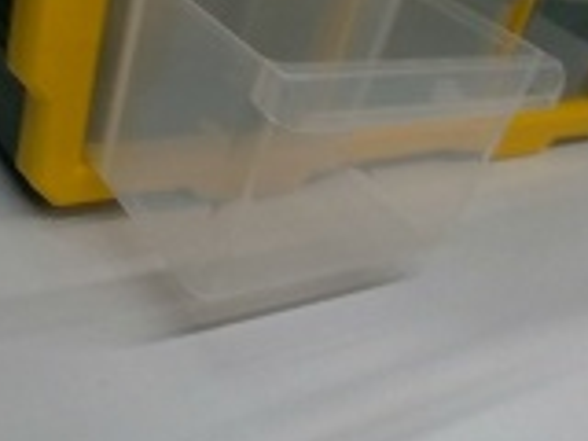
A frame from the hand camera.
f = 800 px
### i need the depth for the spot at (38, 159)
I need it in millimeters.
269

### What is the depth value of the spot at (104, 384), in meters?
0.234

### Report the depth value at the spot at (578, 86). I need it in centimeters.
50.0

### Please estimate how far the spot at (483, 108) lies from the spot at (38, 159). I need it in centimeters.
14.7

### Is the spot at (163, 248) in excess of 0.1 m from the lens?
yes

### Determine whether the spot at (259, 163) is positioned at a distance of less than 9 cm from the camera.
no

